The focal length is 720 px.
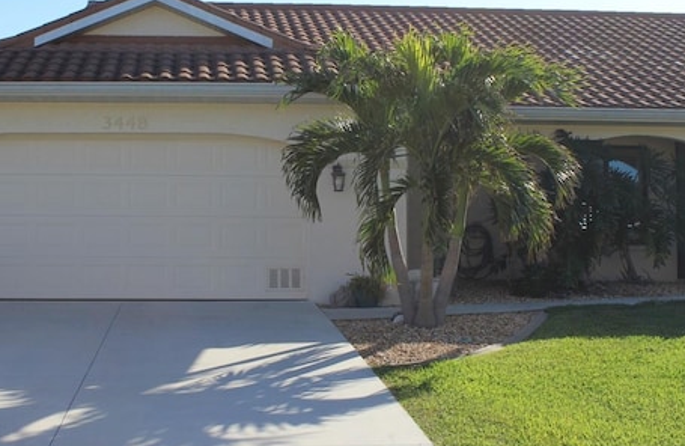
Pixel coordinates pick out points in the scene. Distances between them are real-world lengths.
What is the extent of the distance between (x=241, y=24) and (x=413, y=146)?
14.7ft

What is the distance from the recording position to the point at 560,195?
7963 mm

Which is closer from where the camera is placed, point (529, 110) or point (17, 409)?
point (17, 409)

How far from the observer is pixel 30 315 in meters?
9.04

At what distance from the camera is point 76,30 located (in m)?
10.9

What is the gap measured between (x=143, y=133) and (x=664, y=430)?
7.49 m

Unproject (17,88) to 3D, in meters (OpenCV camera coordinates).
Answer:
(-4.36, -1.80, 9.25)

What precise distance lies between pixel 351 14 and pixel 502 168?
892cm

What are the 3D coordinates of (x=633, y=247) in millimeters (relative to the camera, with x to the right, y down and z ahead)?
(5149, 430, 13192)

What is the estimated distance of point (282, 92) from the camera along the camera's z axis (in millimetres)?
9770

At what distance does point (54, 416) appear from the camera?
5.32 m

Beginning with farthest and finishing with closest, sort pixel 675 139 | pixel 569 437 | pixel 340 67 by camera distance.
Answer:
pixel 675 139 > pixel 340 67 > pixel 569 437

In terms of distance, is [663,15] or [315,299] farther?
[663,15]

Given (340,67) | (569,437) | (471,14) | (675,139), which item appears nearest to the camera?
(569,437)

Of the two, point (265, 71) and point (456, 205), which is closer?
point (456, 205)

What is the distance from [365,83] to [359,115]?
40cm

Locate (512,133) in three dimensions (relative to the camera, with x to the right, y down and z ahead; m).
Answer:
(1.98, -1.05, 8.50)

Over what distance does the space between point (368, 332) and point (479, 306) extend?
8.36ft

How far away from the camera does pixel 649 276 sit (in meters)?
13.3

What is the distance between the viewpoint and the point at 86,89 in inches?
370

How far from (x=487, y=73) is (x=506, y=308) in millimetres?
4035

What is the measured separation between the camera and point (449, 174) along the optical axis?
7.91 metres

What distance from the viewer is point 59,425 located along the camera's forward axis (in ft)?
16.8
